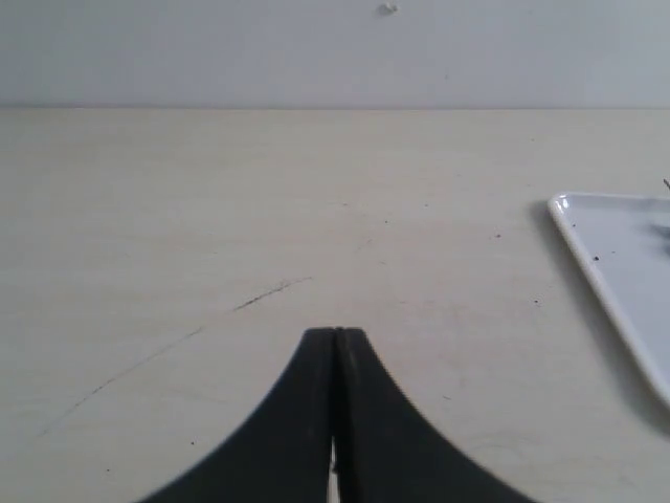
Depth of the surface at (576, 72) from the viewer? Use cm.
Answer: 65.7 cm
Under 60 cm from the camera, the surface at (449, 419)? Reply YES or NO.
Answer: YES
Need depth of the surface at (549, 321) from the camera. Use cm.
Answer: 36.9 cm
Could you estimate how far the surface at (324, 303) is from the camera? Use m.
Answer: 0.374 m
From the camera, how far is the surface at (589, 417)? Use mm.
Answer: 307 mm
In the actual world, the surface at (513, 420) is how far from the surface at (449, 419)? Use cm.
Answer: 3.7 cm
